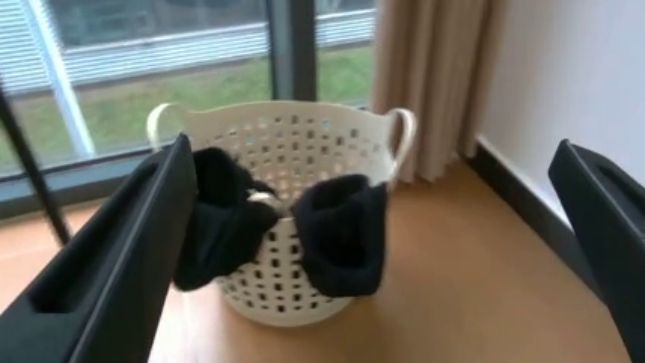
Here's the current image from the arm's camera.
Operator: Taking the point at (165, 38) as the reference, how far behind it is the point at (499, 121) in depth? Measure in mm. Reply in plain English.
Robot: About 178 mm further away.
